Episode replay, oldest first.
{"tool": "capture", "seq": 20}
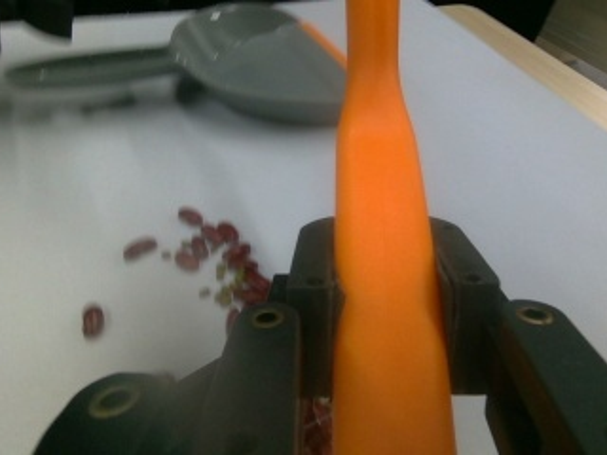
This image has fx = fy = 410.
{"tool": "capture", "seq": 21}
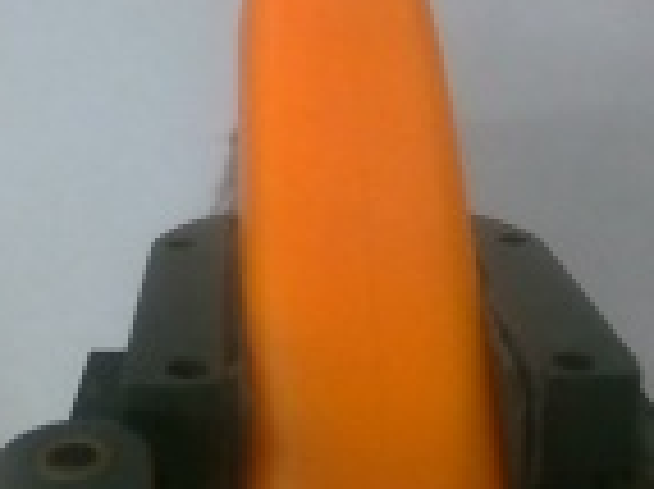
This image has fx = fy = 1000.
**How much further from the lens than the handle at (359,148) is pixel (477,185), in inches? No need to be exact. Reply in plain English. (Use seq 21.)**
Subtracting the depth of the handle at (359,148) from that of pixel (477,185) gives 4 in.

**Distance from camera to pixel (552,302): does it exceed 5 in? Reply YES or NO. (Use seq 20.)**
YES

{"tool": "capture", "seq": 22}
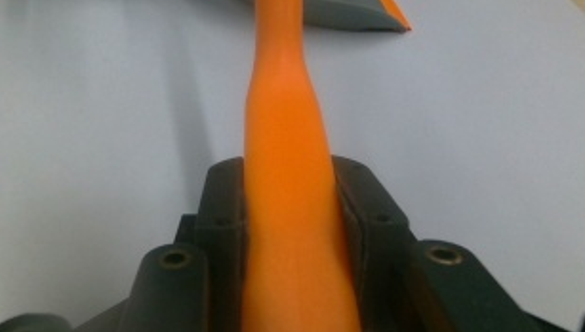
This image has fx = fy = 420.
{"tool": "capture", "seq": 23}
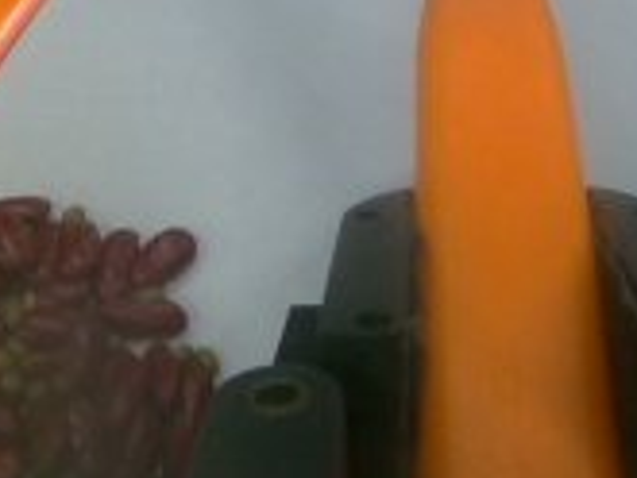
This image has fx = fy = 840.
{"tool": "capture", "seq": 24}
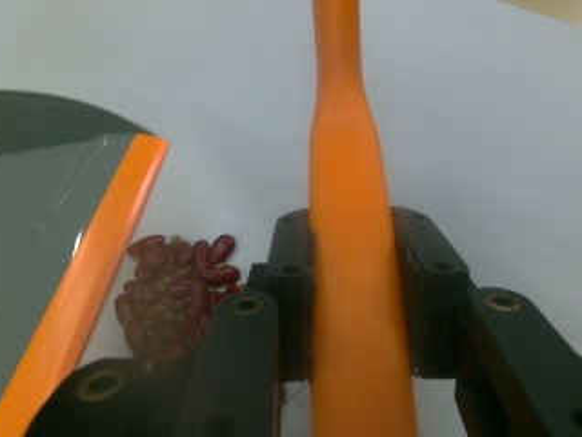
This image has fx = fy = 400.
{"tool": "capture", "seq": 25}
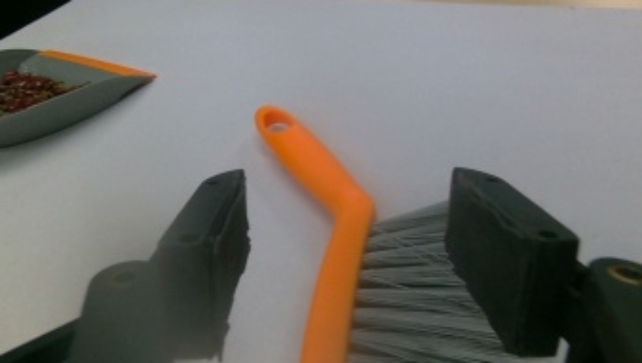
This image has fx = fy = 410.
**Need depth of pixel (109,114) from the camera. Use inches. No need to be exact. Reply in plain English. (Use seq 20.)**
The distance between the lens and pixel (109,114) is 12 in.

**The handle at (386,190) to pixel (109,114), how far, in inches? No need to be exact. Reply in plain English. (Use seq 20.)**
Taking depth into account, the handle at (386,190) and pixel (109,114) are 11 in apart.

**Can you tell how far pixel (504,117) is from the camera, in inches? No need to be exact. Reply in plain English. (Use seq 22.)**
The camera sees pixel (504,117) at a depth of 10 in.

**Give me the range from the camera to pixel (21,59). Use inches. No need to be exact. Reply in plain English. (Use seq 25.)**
The distance from the camera to pixel (21,59) is 16 in.

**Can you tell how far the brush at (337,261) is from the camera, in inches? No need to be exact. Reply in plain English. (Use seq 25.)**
Along the camera's viewing axis, the brush at (337,261) is 7 in out.

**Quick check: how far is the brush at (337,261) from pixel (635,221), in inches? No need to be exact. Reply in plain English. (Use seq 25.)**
The direct distance between the brush at (337,261) and pixel (635,221) works out to 5 in.

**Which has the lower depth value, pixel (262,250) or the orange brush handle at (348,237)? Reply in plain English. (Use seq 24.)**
In the comparison between pixel (262,250) and the orange brush handle at (348,237), the closer to the camera is the orange brush handle at (348,237).

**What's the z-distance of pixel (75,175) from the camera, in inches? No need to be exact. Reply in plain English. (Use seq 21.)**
In camera coordinates, pixel (75,175) has a depth of 8 in.

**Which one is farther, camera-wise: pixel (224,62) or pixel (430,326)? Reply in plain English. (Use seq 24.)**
Of pixel (224,62) and pixel (430,326), the more distant from the viewpoint is pixel (224,62).

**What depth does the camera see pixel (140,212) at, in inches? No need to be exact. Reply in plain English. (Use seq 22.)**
The range from the camera to pixel (140,212) is 7 in.

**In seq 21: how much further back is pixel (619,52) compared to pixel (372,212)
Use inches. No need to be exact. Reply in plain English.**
Seen from the camera, pixel (619,52) lies further off than pixel (372,212) by about 4 in.

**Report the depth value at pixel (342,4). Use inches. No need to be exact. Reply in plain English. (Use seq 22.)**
The depth at pixel (342,4) is 11 in.

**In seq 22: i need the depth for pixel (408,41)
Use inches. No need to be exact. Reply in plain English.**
Pixel (408,41) sits 12 in from the camera.

